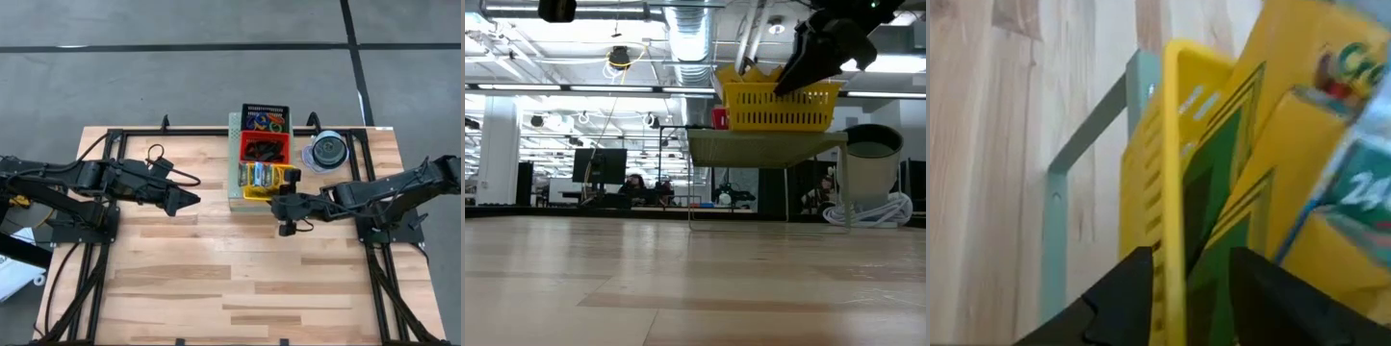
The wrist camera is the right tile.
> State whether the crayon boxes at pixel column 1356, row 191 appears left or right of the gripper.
right
